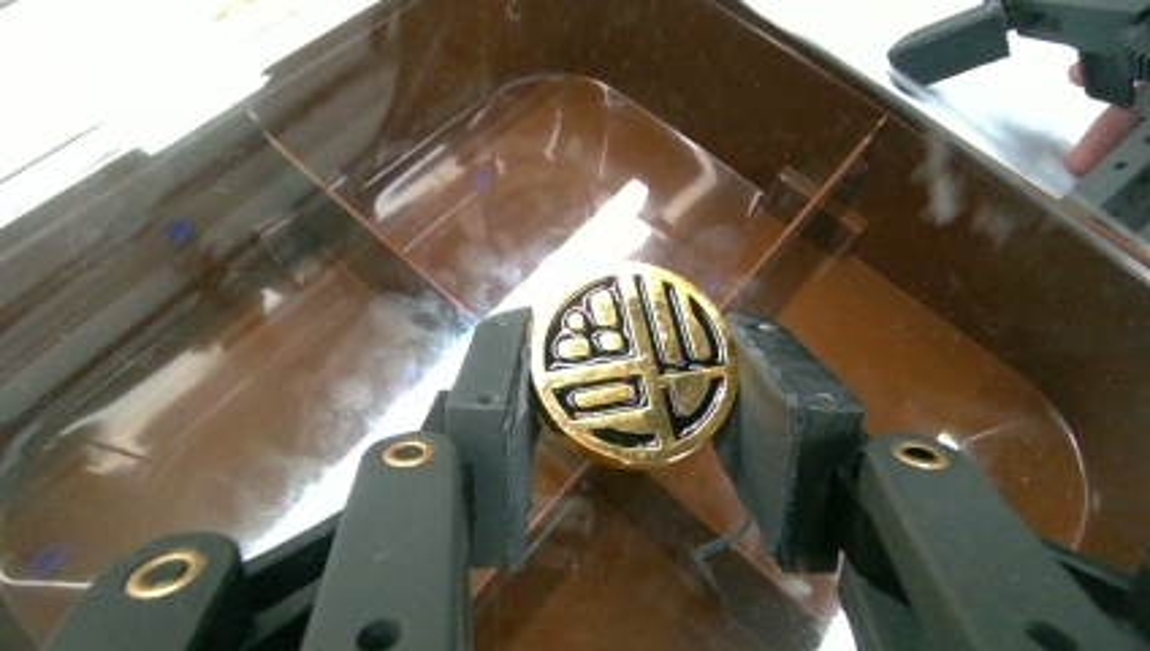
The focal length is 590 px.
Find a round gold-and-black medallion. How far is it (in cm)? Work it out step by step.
Position in the image: (630, 367)
Edges: (546, 412), (726, 323)
Apparent size = sqrt((726 - 546)^2 + (412 - 323)^2) = 201 px
True size: about 3.1 cm
Depth = focal length * true size / apparent size = 590 * 3.1 / 201 = 9.1 cm
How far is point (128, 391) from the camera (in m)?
0.174
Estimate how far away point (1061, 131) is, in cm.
24.8
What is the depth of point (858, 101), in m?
0.173
